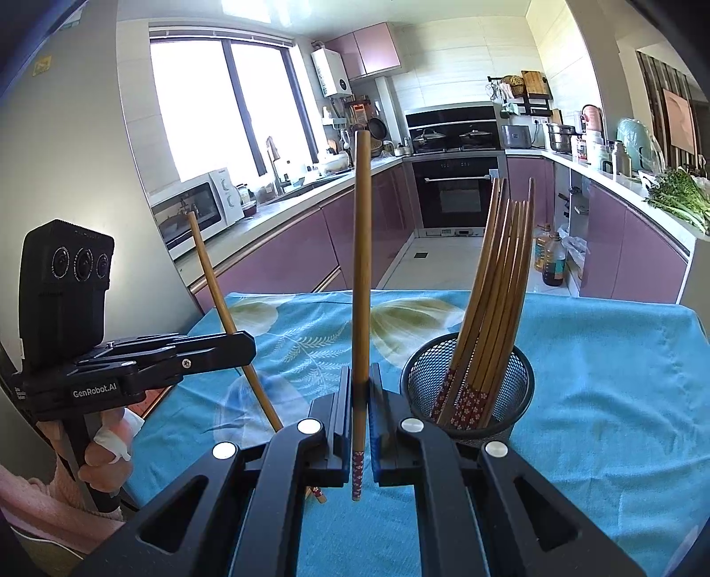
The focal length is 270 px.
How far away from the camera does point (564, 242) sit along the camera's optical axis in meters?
1.278

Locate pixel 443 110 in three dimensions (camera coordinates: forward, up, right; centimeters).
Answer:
(198.9, 186.1, 81.9)

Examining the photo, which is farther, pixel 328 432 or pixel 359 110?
pixel 359 110

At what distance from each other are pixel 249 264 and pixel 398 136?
2377mm

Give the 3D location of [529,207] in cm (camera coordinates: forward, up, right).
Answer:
(15.6, 7.1, 12.3)

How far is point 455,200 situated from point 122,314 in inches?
94.27

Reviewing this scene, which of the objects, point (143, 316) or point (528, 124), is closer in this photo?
point (143, 316)

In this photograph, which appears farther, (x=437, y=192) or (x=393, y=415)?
(x=437, y=192)

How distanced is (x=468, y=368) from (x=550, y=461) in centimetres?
12.3

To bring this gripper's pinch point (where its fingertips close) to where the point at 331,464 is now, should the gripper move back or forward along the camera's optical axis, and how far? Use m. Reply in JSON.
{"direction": "back", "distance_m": 0.062}

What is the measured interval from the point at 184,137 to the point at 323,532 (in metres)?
1.748

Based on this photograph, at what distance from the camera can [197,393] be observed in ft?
1.122

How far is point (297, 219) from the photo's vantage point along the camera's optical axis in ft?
3.400

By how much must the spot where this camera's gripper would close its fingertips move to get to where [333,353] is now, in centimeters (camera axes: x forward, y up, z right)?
(22.4, -2.3, -3.0)

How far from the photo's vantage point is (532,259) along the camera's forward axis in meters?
1.735

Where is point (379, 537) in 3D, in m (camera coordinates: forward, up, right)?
(0.156, -0.179, 0.018)

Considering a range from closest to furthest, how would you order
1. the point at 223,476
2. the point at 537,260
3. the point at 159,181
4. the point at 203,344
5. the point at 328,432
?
the point at 223,476
the point at 328,432
the point at 203,344
the point at 159,181
the point at 537,260

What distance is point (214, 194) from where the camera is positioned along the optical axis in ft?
2.823

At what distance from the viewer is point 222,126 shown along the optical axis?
1301 millimetres

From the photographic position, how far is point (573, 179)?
1.073m

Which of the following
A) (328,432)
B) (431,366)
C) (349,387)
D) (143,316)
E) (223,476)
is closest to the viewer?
(223,476)

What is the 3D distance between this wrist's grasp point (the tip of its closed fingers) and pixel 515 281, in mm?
124

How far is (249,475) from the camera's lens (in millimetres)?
64

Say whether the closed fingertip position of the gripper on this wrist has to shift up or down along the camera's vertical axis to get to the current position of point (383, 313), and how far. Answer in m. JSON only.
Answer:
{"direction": "up", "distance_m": 0.028}

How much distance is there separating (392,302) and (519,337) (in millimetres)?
184

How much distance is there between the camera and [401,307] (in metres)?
0.377

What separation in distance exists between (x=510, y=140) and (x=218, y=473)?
100.73 inches
